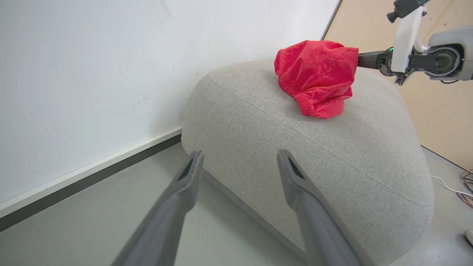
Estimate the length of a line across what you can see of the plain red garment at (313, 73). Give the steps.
Physical size ≈ 14.3 cm
Edges: (307, 115), (319, 41)
Size in the image = √((319 - 307)² + (115 - 41)²) = 75 px
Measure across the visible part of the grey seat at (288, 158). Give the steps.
Physical size ≈ 54.1 cm
Edges: (183, 147), (430, 174)
Size in the image = √((430 - 183)² + (174 - 147)²) = 248 px
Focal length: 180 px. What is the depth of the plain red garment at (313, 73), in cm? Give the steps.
Depth = focal length × physical size / size in the image = 180 × 14.3 / 75 = 34.3 cm
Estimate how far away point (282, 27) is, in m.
0.80
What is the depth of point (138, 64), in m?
0.40
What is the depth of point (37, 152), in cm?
33.2
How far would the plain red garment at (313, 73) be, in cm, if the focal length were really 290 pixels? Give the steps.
Depth = focal length × physical size / size in the image = 290 × 14.3 / 75 = 55.3 cm
